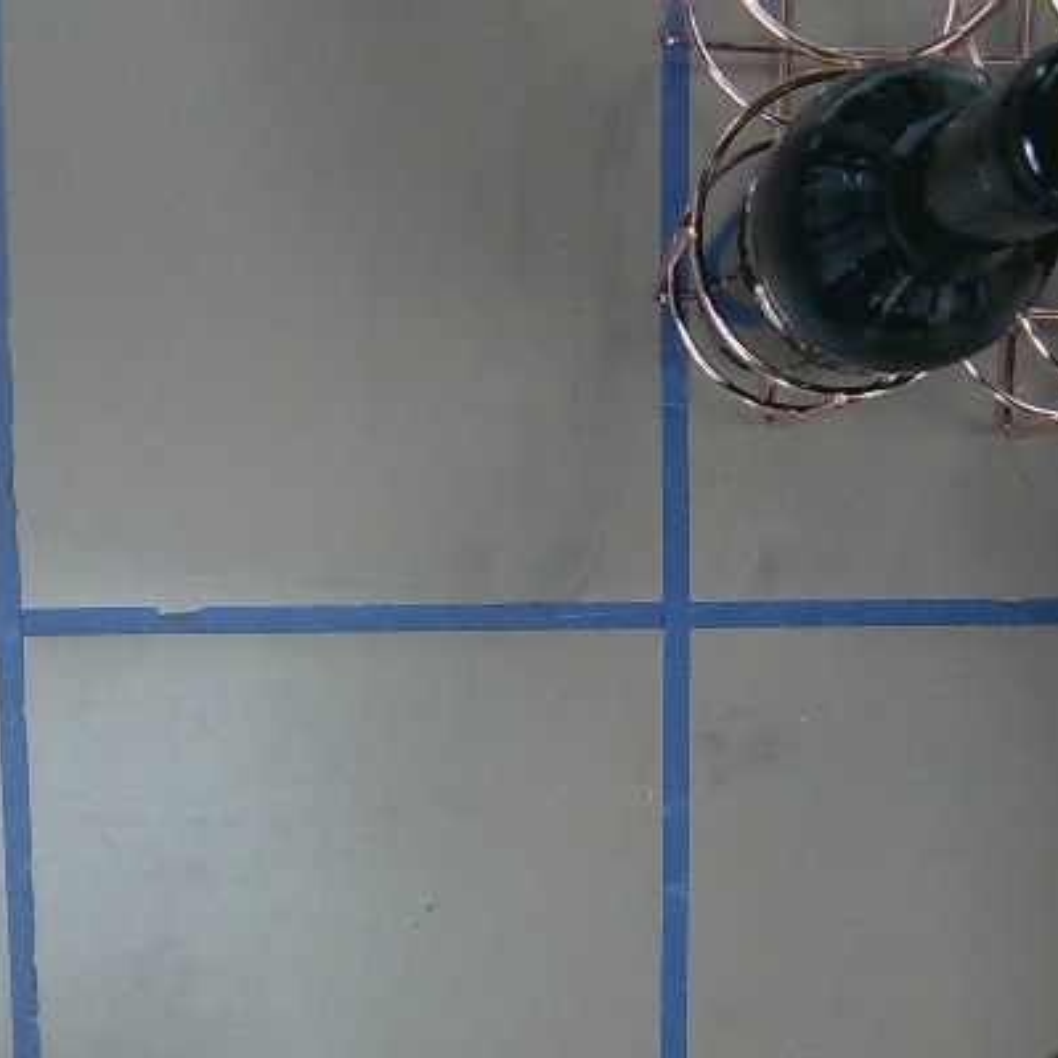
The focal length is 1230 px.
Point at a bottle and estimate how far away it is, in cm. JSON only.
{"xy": [918, 192], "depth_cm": 23.8}
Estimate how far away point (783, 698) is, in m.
0.46
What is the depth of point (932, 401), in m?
0.45
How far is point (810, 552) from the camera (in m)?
0.45
